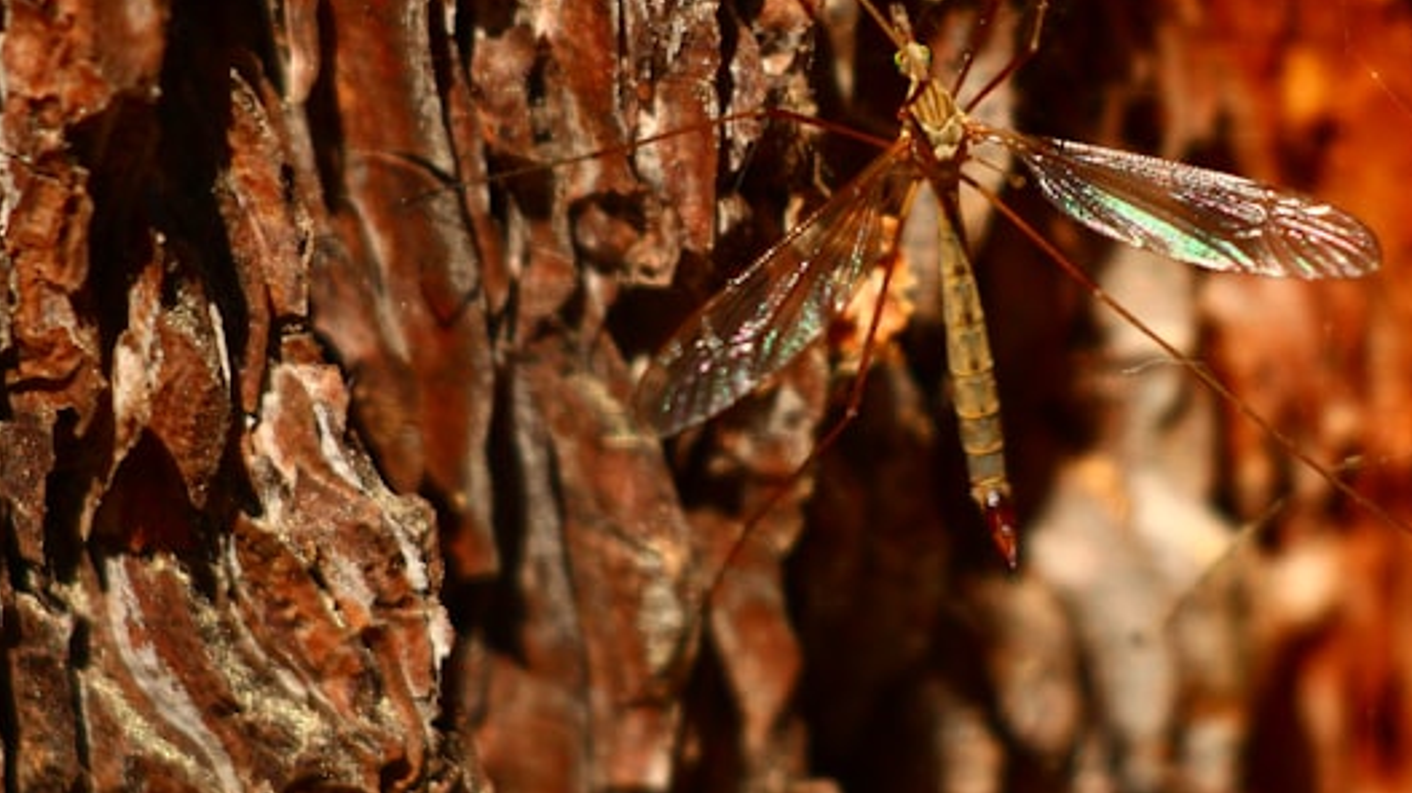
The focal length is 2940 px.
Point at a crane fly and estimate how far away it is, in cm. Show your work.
Position in the image: (939, 170)
Opposite edges: (644, 373), (1346, 212)
Size in pixels = sqrt((1346 - 644)^2 + (373 - 212)^2) = 720 px
Physical size: about 3.5 cm
Depth = focal length * physical size / size in pixels = 2940 * 3.5 / 720 = 14.3 cm
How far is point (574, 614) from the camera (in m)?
0.144
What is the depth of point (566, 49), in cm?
13.4
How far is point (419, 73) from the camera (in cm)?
13.2
